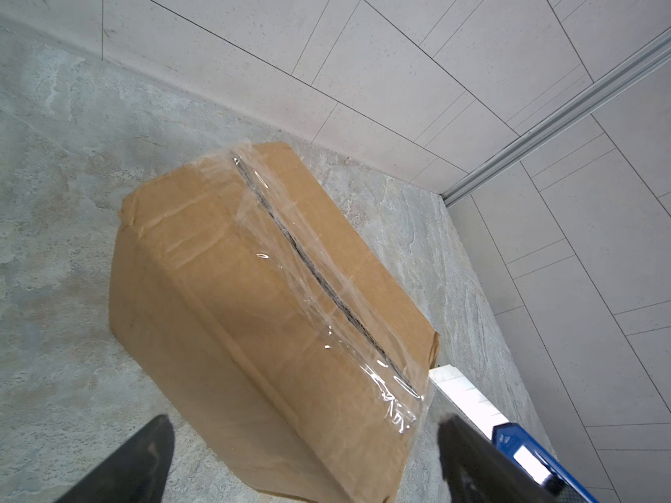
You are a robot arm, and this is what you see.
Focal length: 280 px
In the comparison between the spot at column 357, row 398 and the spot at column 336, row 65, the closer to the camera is the spot at column 357, row 398.
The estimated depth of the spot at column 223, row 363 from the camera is 0.12 m.
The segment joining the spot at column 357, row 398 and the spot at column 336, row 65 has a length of 0.46 m.
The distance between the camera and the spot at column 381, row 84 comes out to 0.50 m.
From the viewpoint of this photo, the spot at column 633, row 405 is 0.56 m away.
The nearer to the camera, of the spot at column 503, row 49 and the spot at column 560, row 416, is the spot at column 503, row 49.
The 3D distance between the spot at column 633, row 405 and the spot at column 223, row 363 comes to 0.77 m.
